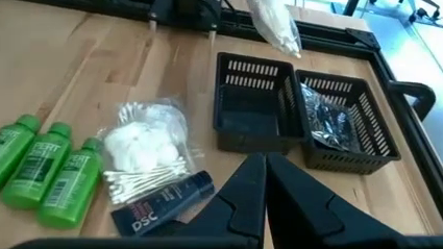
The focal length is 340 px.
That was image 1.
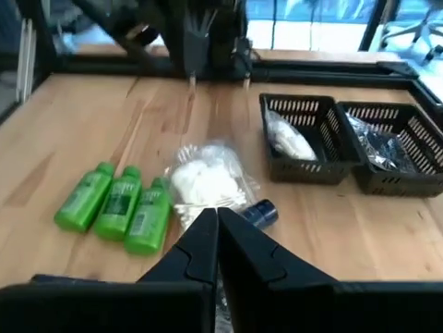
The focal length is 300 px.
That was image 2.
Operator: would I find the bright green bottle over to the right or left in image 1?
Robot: left
